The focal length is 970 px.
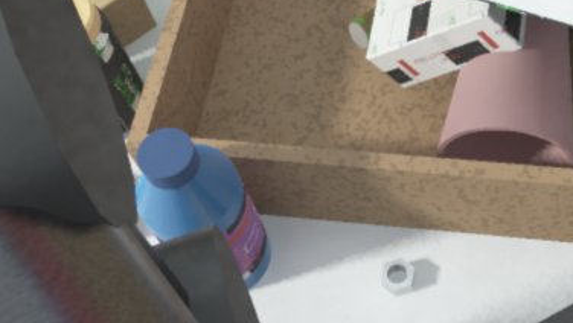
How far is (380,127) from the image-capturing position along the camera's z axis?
0.650 meters

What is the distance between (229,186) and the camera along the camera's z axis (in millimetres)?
540

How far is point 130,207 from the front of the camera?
10.11 inches

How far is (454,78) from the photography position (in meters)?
0.658

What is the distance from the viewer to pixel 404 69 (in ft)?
1.994

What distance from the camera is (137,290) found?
0.220 m

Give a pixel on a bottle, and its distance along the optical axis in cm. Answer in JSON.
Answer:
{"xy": [198, 198], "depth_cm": 52.8}

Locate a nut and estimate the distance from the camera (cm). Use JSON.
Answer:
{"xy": [398, 267], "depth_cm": 59.4}

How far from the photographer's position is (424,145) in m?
0.636
